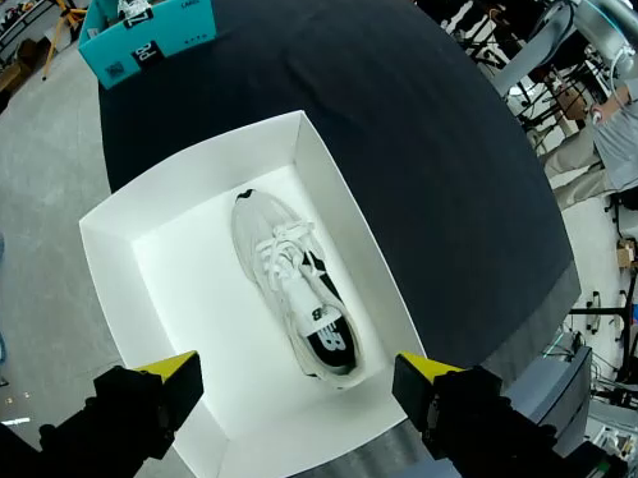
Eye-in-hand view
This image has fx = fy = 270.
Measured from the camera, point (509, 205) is 503 millimeters away.
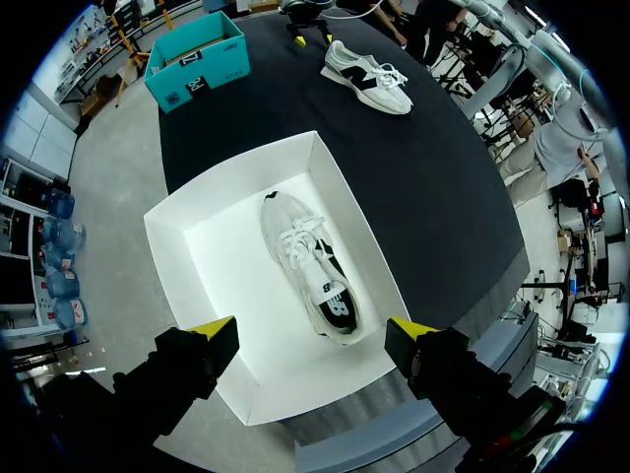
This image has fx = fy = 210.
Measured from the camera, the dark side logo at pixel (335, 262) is 340 millimeters away.
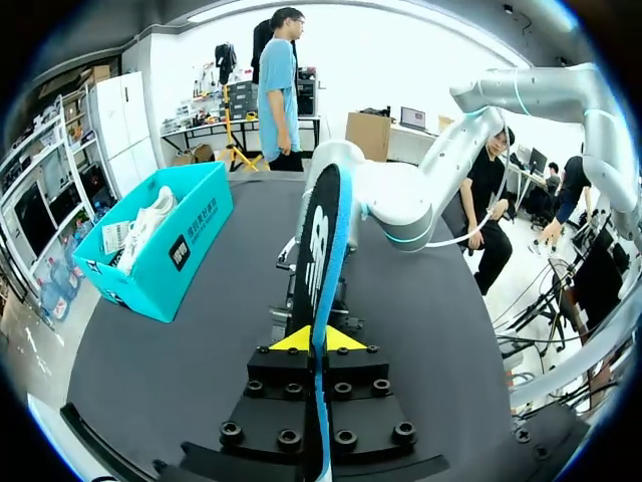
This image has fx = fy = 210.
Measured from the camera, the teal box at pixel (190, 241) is 395 millimeters away.
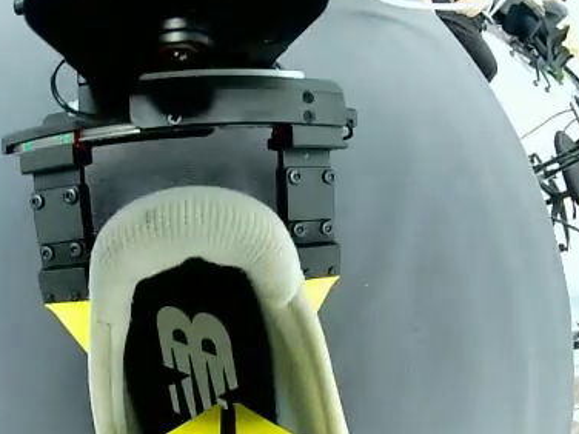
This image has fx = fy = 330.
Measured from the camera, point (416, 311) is 197 millimeters away.
